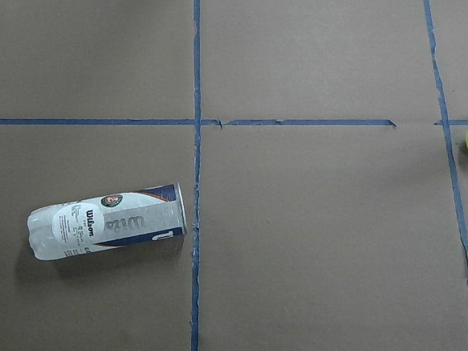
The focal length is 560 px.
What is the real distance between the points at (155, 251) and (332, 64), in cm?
42.9
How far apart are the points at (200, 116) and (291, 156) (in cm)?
15.9
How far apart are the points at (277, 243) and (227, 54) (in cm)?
33.7
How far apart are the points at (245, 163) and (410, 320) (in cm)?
33.2
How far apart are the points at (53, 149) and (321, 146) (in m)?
0.42
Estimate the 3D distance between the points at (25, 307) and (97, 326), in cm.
10.6
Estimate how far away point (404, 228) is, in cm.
83.6
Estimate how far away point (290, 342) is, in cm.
77.9
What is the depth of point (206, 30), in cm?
95.8
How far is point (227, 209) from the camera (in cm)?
84.9
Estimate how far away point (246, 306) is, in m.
0.80
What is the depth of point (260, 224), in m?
0.84
